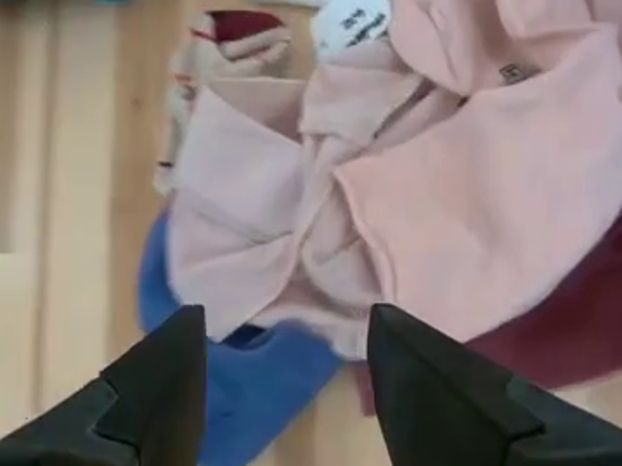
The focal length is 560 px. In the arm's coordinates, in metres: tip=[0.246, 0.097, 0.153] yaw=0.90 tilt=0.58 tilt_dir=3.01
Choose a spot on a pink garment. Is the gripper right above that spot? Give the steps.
Pink garment: at (369, 191)
Spot straight below the gripper: (360, 319)
Gap right in the image ≈ 0.009 m
Gap up in the image ≈ 0.047 m
Image right, in the arm's axes = (cos(yaw), sin(yaw)) = (cos(0.90), sin(0.90)) = (0.622, 0.783)
Image up, in the arm's axes = (-sin(yaw), cos(yaw)) = (-0.783, 0.622)
Move = gap right * image right + gap up * image up = 0.009 * (0.622, 0.783) + 0.047 * (-0.783, 0.622) = (-0.031, 0.036) m
Target = tip + move = (0.246, 0.097) + (-0.031, 0.036) = (0.215, 0.133) m
Distance to move = sqrt((-0.031)^2 + 0.036^2) = 0.048 m
Lined up (within 0.02 m)? 0.048 >= 0.02, so no
